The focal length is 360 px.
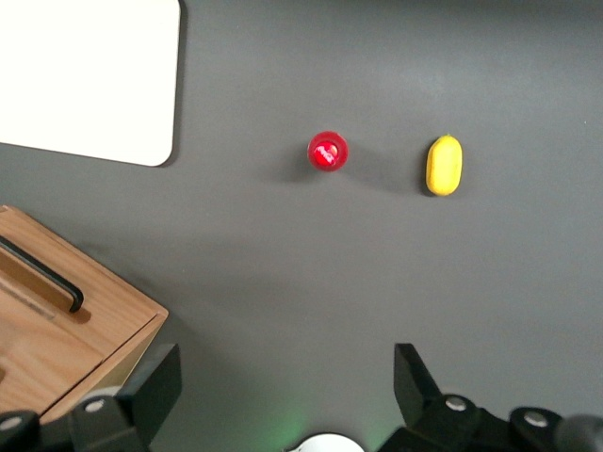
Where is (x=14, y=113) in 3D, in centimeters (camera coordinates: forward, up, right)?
(58.5, 18.4, -47.3)

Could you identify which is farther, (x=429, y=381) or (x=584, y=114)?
(x=584, y=114)

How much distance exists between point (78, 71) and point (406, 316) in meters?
0.659

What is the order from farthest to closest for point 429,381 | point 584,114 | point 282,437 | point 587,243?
point 282,437 > point 587,243 > point 584,114 > point 429,381

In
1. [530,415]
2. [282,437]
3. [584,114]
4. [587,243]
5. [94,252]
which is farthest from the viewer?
[282,437]

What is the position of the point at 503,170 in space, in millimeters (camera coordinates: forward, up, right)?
(549, 85, 301)

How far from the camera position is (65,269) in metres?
0.568

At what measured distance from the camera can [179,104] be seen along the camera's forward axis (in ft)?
1.847

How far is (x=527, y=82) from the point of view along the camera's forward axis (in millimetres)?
520

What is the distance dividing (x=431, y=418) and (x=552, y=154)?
584 millimetres

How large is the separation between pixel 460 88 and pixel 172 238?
509 millimetres

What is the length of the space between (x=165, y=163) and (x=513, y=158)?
0.541 metres

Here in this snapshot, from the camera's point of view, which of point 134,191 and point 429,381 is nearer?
point 429,381

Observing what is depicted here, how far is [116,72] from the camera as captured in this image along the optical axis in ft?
1.831

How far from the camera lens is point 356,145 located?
55.6cm

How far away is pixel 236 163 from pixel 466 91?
362mm

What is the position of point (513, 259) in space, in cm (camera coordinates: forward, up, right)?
(57.7, -5.3, 33.1)

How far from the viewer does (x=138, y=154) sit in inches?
22.96

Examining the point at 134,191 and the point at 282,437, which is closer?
the point at 134,191

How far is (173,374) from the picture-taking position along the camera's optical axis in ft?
0.448

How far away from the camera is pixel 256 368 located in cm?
65.1

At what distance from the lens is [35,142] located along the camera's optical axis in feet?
1.941

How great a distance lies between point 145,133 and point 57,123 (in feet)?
0.490
